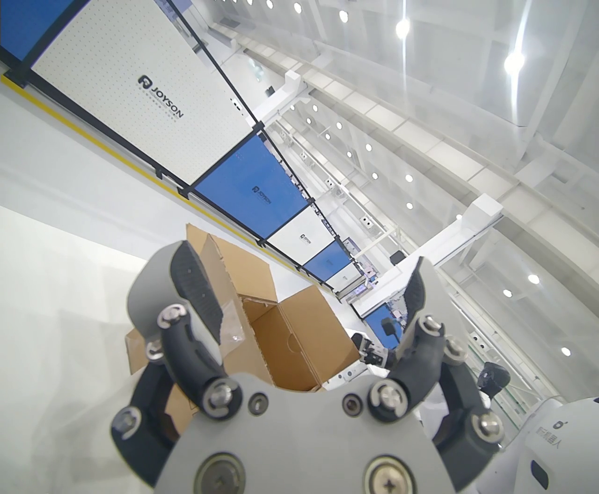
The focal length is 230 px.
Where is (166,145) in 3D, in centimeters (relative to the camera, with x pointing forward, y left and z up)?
(207.5, 132.1, 97.9)

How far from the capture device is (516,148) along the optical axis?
404.0cm

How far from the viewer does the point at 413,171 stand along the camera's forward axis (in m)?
5.840

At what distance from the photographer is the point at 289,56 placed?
722.3 centimetres

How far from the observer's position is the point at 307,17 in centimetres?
577.2

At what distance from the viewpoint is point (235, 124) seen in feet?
7.347

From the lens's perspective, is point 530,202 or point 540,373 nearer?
point 530,202

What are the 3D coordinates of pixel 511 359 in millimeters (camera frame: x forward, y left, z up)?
(5561, -5510, -2992)

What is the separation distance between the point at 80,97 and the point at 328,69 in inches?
271.95

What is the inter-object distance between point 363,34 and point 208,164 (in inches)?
215.45

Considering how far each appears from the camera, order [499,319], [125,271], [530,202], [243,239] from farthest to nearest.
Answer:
1. [499,319]
2. [530,202]
3. [243,239]
4. [125,271]

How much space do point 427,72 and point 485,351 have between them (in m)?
7.293

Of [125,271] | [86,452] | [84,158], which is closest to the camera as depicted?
[86,452]

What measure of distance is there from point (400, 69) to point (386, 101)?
0.924 m

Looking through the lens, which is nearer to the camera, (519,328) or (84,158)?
(84,158)

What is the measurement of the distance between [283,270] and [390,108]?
5283mm

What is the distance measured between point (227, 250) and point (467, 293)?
793.7 centimetres

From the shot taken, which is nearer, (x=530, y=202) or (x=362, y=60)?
(x=530, y=202)

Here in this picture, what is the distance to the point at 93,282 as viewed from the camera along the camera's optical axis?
38.5cm

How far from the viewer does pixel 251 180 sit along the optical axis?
2787mm

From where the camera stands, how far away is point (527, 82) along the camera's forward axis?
324.2cm

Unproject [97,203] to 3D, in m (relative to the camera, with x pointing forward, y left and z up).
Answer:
(1.371, 1.337, 0.285)

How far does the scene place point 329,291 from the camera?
19.705ft
